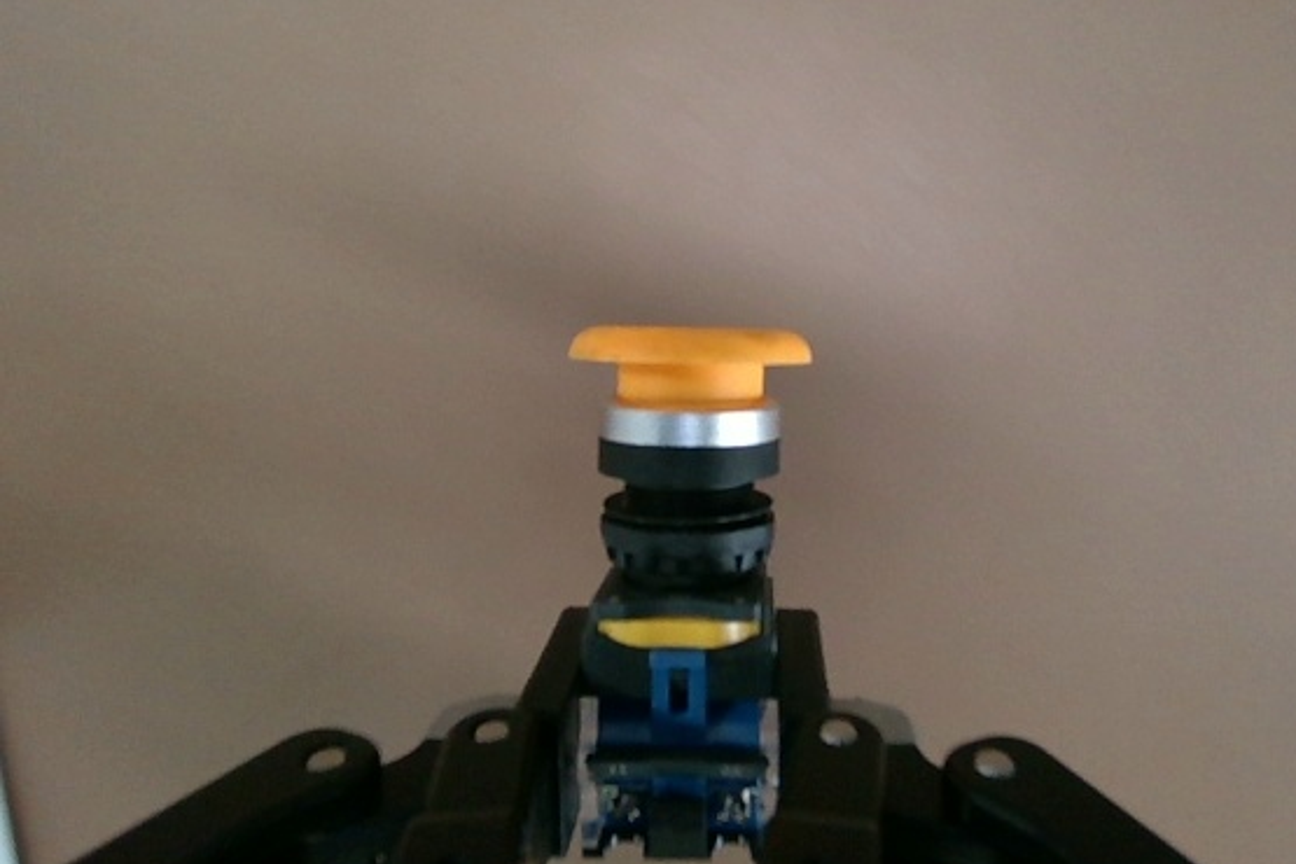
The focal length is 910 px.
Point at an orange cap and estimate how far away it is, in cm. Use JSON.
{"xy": [671, 367], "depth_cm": 14.2}
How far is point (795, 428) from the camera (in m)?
0.401
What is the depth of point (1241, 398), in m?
0.398
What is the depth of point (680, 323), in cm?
39.5
